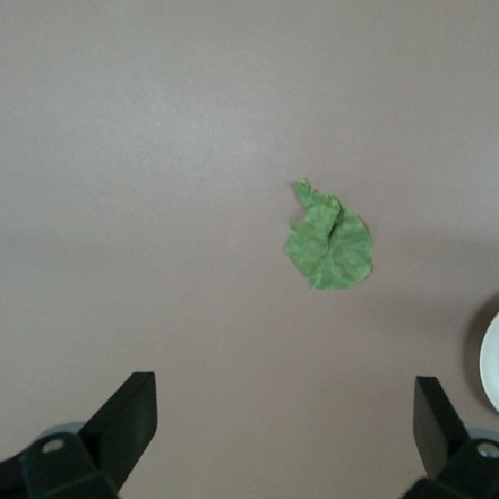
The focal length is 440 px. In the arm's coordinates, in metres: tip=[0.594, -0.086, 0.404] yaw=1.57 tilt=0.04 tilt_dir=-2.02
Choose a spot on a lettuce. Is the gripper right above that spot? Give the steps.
Lettuce: at (329, 250)
Going straight down, the gripper lands at: (317, 258)
Offset right in the picture ≈ 0.017 m
Offset up in the picture ≈ 0.010 m
Picture right, in the arm's axes = (cos(yaw), sin(yaw)) = (cos(1.57), sin(1.57)) = (0.001, 1.000)
Picture up, in the arm's axes = (-sin(yaw), cos(yaw)) = (-1.000, 0.001)
Move = offset right × picture right + offset up × picture up = 0.017 × (0.001, 1.000) + 0.010 × (-1.000, 0.001) = (-0.010, 0.017) m
New position = tip + move = (0.594, -0.086) + (-0.010, 0.017) = (0.584, -0.069) m
Distance to move = √((-0.010)² + 0.017²) = 0.01972 m
Lined up (within 0.02 m)? 0.01972 < 0.02, so yes
